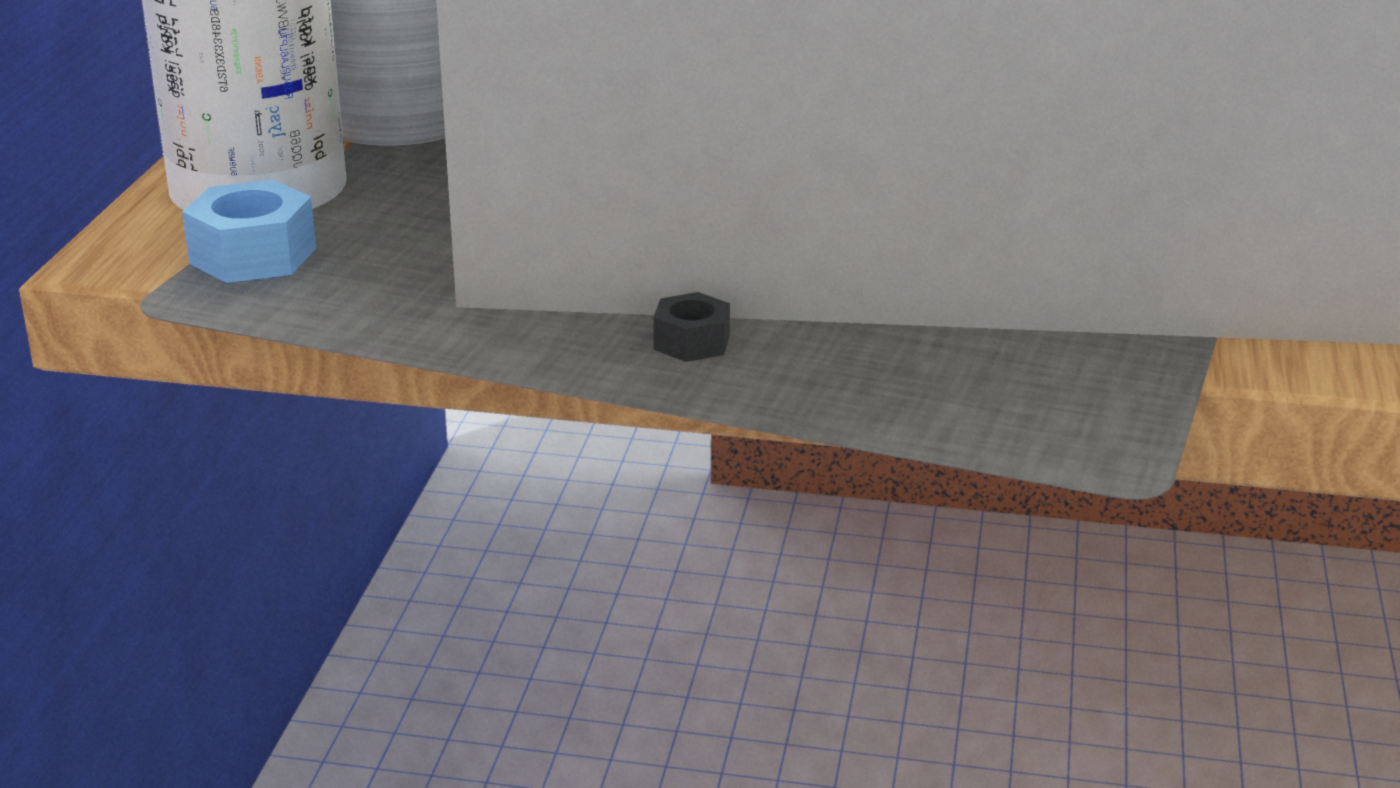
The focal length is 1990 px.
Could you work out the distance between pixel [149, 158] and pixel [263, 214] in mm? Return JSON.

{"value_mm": 758}

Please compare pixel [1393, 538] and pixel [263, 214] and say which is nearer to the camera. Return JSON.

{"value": "pixel [263, 214]"}

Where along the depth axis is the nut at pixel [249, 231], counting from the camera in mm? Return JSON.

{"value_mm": 568}

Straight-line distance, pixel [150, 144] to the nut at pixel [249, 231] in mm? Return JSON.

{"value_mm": 784}

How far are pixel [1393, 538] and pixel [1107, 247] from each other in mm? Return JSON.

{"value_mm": 1468}

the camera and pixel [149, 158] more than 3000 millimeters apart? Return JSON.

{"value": false}

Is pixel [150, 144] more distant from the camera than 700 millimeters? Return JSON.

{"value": true}

